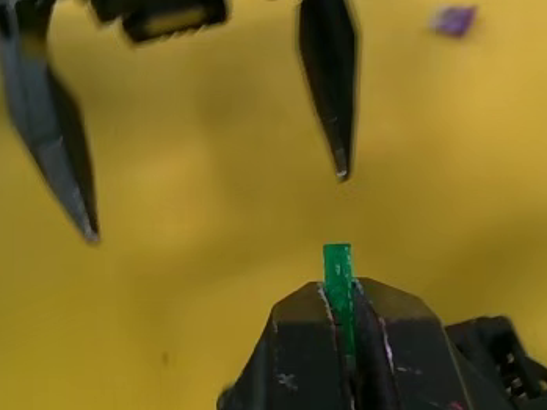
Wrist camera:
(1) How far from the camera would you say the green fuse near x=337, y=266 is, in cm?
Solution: 9.2
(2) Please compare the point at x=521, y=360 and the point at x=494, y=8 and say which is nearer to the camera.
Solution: point at x=521, y=360
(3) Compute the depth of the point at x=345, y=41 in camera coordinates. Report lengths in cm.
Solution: 18.4
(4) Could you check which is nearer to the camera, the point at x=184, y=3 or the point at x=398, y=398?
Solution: point at x=398, y=398
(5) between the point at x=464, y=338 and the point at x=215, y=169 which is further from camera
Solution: point at x=215, y=169
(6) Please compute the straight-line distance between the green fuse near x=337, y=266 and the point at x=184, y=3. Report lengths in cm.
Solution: 14.8
